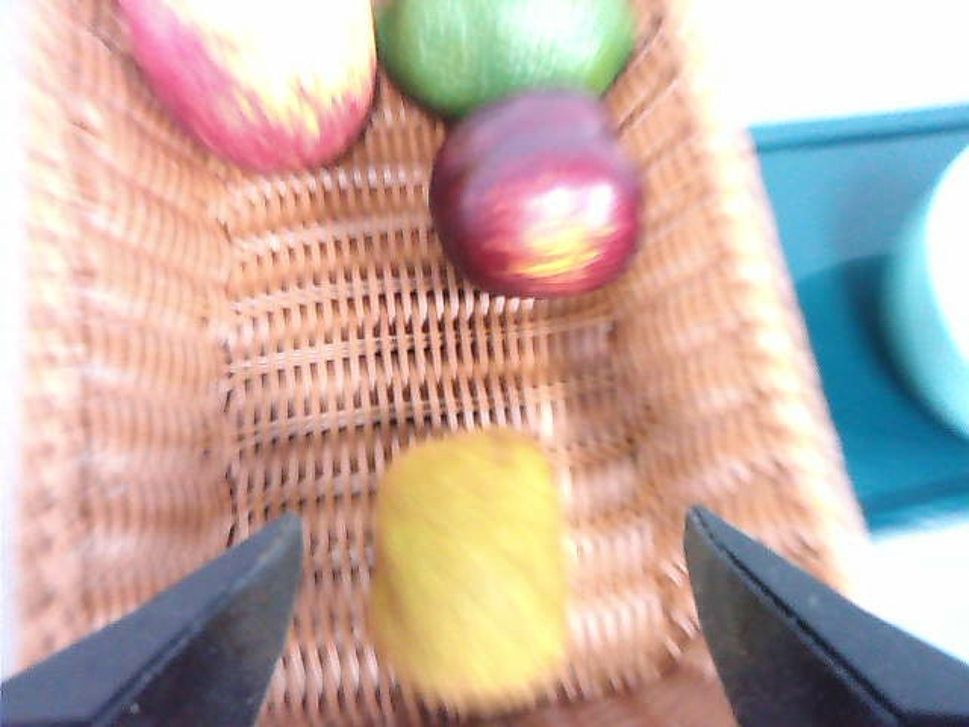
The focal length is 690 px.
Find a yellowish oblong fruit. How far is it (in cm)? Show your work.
Position in the image: (468, 567)
Opposite edges: (374, 570), (570, 570)
Size in the image = 570 - 374 = 196 px
Real size ~ 5.0 cm
Depth = focal length * real size / size in the image = 690 * 5.0 / 196 = 17.6 cm
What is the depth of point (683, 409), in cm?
21.0
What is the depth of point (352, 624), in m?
0.21
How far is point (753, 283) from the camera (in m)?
0.19
